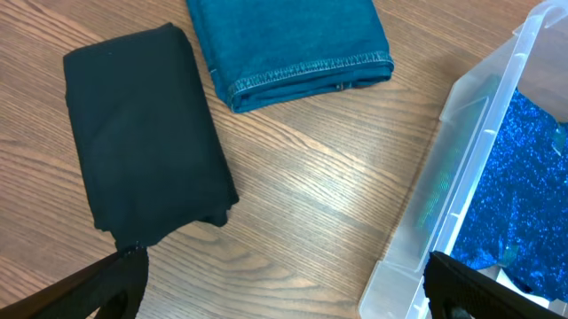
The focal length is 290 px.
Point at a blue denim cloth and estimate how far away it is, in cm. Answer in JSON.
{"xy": [290, 49], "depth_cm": 32.1}
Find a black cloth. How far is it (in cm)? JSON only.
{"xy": [154, 168], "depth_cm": 30.6}
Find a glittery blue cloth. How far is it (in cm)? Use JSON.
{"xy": [513, 233], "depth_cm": 36.1}
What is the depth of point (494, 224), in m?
0.358
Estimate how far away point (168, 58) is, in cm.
32.6
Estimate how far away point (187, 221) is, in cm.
30.9
